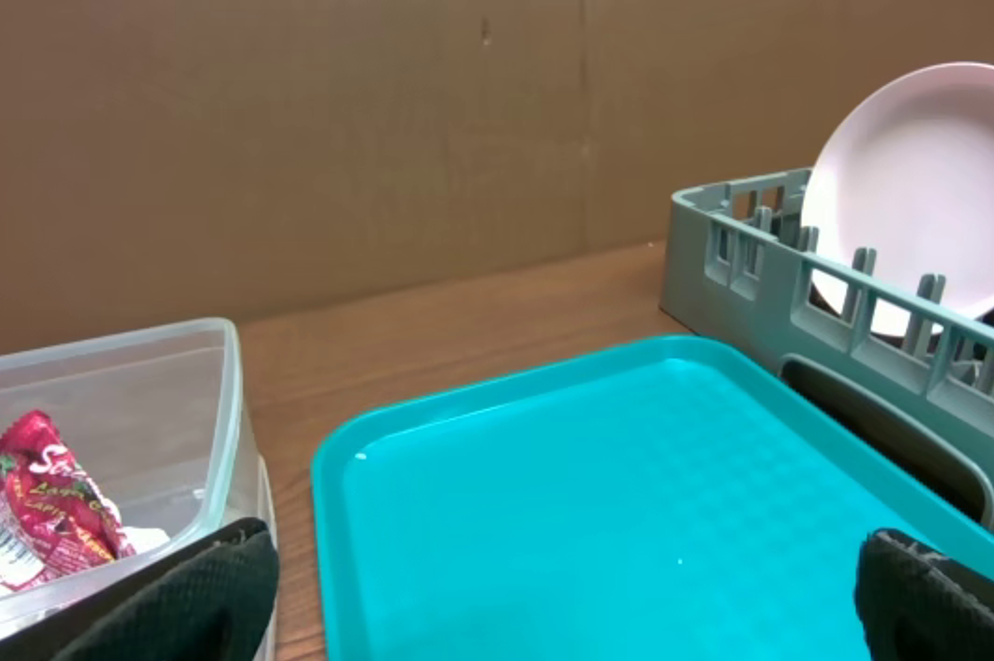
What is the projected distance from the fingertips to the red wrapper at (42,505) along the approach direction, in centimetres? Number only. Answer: 11.7
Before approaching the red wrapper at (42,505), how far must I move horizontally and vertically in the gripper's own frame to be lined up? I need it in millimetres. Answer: 214 left, 96 down
